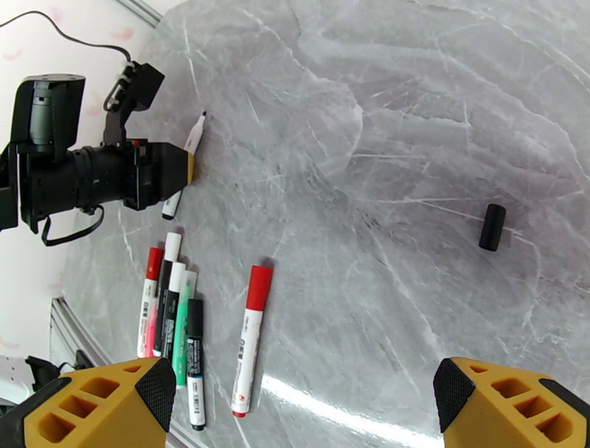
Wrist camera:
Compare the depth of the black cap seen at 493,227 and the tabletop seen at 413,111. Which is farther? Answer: the tabletop
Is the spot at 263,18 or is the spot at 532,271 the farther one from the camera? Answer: the spot at 263,18
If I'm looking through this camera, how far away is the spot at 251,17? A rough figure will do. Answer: 15 inches
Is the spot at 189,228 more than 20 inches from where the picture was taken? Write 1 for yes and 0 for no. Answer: 0
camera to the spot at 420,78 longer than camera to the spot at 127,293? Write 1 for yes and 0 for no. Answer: 0
